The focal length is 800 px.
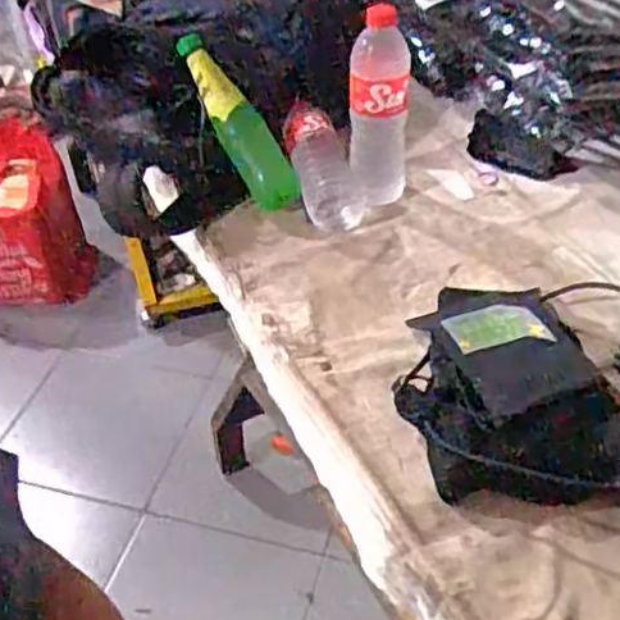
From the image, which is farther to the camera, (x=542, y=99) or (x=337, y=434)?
(x=542, y=99)

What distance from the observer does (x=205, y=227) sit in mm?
932

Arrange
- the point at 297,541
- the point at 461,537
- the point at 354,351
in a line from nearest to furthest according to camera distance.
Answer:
1. the point at 461,537
2. the point at 354,351
3. the point at 297,541

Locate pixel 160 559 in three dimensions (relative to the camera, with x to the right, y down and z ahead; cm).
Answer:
(-31.0, 51.9, 165.4)

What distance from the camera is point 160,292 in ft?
6.95

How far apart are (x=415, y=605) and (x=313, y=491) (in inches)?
42.97

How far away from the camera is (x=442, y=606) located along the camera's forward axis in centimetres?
57.5

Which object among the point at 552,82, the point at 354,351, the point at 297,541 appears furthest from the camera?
the point at 297,541

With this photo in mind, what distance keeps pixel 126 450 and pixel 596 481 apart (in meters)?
1.45

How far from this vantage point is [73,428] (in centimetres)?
196.9

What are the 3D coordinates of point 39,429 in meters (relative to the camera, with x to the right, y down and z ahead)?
(-0.667, 0.297, 1.976)

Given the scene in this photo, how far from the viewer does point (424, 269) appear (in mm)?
856

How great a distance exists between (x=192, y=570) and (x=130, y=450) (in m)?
0.38

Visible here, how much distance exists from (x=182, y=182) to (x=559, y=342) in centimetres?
50.6

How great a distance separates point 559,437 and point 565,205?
0.35 m

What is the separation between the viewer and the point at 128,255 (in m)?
2.18

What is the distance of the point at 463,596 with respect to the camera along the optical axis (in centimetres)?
56.8

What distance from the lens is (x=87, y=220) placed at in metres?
2.20

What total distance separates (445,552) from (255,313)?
33.4 cm

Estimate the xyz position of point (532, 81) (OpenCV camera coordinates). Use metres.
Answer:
(0.260, -0.266, 0.936)

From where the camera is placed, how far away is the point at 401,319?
2.632 feet

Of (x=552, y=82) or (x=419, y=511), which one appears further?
(x=552, y=82)

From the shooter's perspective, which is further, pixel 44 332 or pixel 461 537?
pixel 44 332
